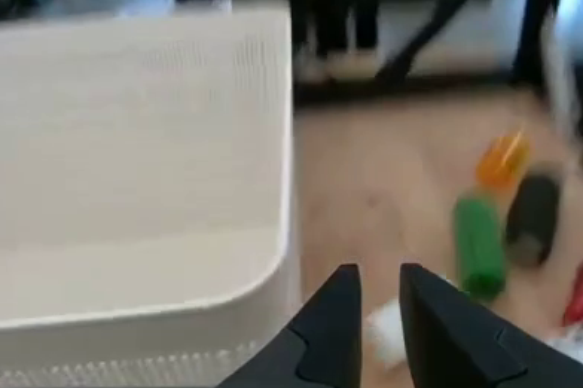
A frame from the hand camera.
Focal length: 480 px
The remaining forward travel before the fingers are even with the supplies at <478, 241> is 10.4 inches.
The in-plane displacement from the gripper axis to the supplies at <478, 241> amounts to 4.3 inches right and 4.6 inches down.
